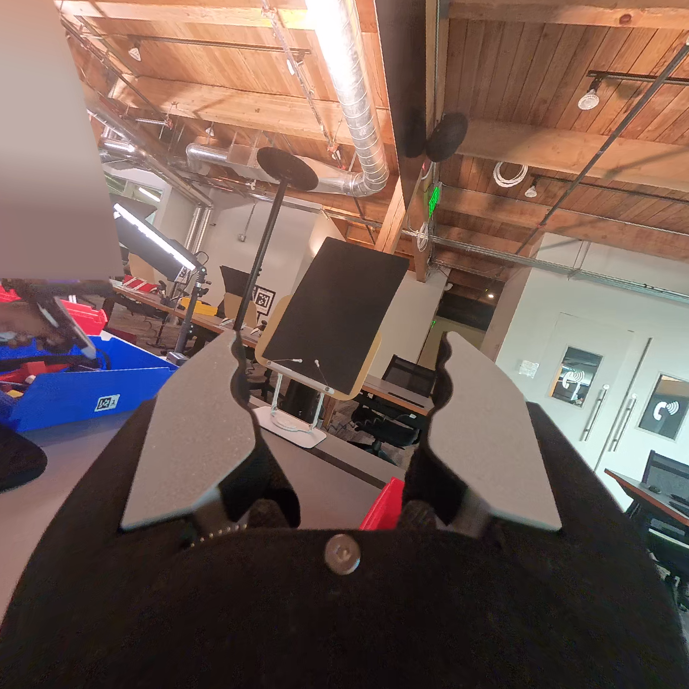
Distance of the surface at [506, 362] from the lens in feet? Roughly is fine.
roughly 15 ft
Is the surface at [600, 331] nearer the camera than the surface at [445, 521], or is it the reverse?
the surface at [445, 521]
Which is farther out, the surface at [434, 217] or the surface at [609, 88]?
the surface at [434, 217]
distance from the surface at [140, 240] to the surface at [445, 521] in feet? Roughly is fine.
roughly 4 ft
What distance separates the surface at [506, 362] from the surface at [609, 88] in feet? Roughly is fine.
roughly 11 ft
